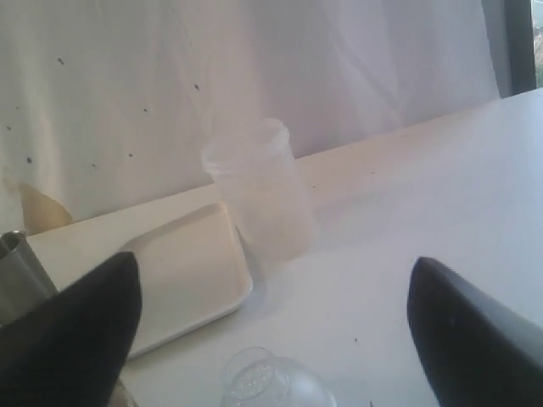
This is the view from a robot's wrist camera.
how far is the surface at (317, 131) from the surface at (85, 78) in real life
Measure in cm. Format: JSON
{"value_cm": 38.1}
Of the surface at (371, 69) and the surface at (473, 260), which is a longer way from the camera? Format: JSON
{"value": "surface at (371, 69)"}
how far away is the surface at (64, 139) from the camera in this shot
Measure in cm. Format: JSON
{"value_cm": 72.5}
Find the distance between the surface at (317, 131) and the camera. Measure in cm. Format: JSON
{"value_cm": 68.8}
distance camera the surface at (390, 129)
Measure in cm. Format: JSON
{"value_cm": 67.9}
